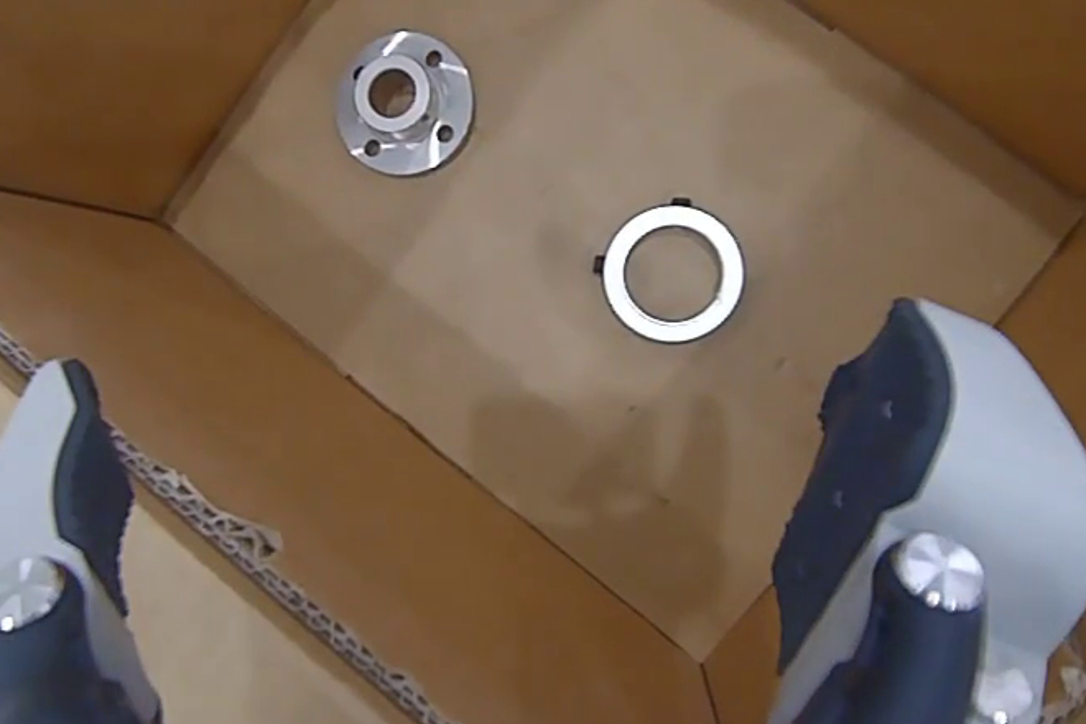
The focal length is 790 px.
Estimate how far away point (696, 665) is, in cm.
29.4
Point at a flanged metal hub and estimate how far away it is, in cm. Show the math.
Location: (403, 99)
Opposite edges: (383, 174), (430, 34)
Apparent span = √((430 − 383)² + (174 − 34)²) = 148 px
Real span ≈ 5.8 cm
Distance = focal length × real span / apparent span = 790 × 5.8 / 148 = 31.0 cm
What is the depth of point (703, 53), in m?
0.296
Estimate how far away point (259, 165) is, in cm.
32.7
